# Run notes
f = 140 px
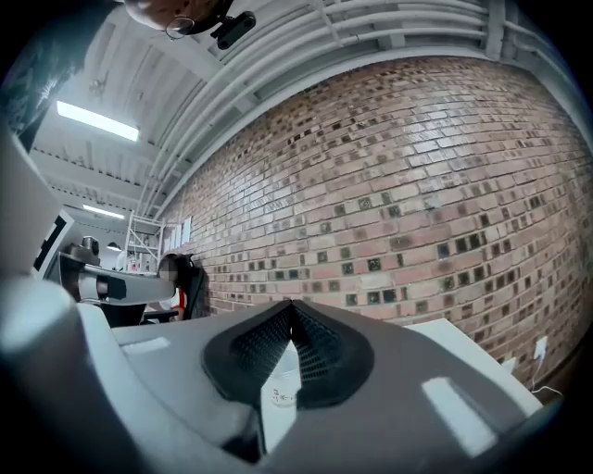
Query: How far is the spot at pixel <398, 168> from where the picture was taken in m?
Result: 0.439 m
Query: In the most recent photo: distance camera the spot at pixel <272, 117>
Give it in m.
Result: 0.902 m
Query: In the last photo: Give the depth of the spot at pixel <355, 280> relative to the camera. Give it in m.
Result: 0.461 m
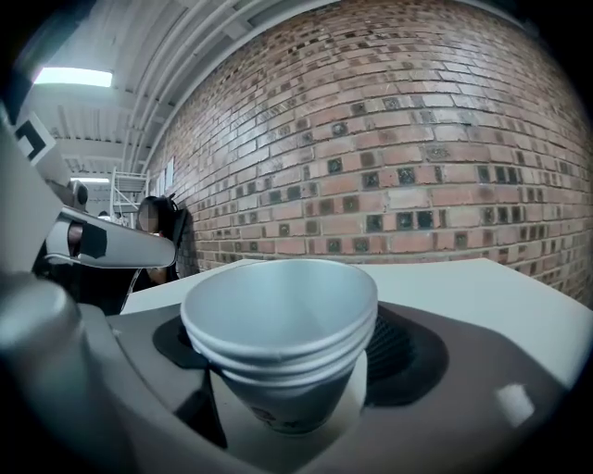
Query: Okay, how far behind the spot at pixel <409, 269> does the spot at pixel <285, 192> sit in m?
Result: 0.189 m
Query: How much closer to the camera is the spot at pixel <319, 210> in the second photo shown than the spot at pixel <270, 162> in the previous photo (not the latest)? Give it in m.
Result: 0.391 m
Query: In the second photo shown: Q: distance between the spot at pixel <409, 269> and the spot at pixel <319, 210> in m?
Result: 0.279 m
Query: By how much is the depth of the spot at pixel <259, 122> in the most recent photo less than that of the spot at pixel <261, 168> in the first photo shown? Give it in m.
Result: 0.344 m
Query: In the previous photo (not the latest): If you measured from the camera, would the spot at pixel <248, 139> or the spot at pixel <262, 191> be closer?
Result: the spot at pixel <262, 191>
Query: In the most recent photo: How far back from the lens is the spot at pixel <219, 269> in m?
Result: 0.399 m
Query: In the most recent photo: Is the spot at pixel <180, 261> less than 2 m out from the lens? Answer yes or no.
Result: yes
